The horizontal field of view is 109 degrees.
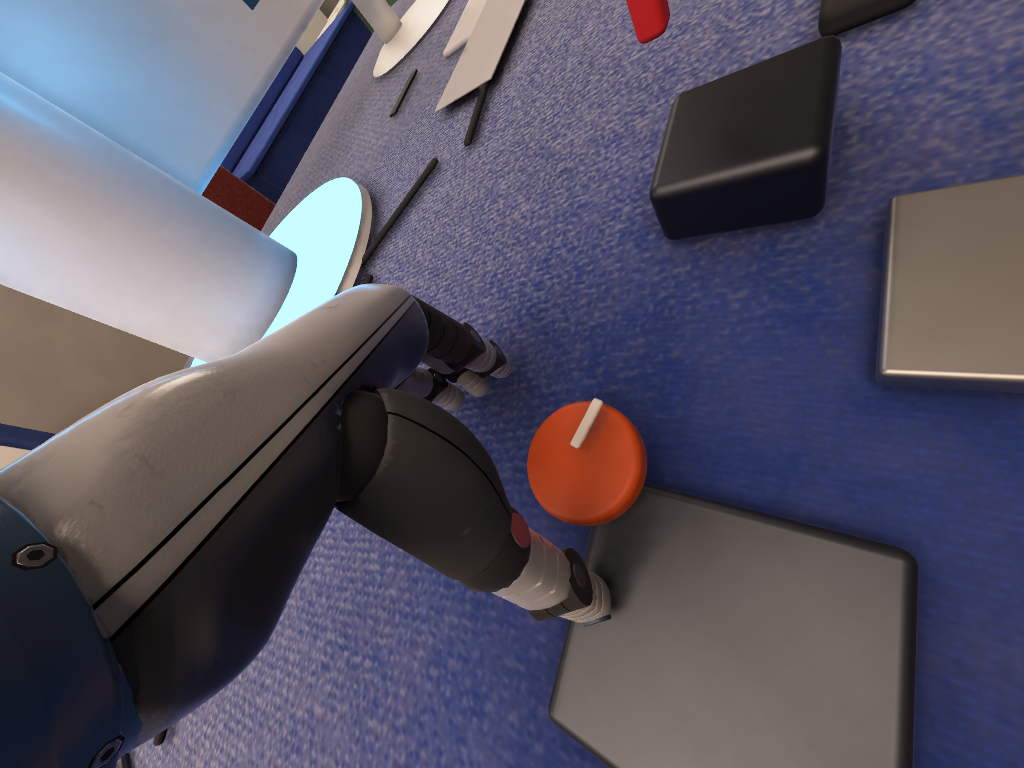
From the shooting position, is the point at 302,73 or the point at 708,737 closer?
the point at 708,737

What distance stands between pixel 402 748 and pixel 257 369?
284mm

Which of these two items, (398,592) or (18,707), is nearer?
(18,707)

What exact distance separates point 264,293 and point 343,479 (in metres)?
0.66

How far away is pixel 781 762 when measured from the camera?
13.8cm

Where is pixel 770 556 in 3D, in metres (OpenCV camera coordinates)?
(0.113, 0.076, 0.162)

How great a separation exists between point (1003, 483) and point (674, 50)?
1.347ft

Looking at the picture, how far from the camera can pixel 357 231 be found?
1.873 feet

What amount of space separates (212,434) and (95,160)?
0.69 metres

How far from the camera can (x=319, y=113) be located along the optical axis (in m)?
2.18

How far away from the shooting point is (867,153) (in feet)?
0.70

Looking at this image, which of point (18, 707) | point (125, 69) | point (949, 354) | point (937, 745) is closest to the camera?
point (18, 707)

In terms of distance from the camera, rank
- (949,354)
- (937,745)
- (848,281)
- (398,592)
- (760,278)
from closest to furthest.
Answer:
(937,745) → (949,354) → (848,281) → (760,278) → (398,592)

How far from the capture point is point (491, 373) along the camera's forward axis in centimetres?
26.6

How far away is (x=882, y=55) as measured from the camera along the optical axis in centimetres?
23.1

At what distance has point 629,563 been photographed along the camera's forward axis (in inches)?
7.58

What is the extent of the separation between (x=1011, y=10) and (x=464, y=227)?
0.41m

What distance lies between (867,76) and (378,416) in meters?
0.35

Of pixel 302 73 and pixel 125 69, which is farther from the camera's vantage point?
pixel 302 73

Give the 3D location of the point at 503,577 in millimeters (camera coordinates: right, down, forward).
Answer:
(-3, 66, 125)

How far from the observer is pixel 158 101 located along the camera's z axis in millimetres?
610

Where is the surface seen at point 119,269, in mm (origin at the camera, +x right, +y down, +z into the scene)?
(-528, -154, 495)

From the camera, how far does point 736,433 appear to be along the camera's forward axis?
0.20 meters
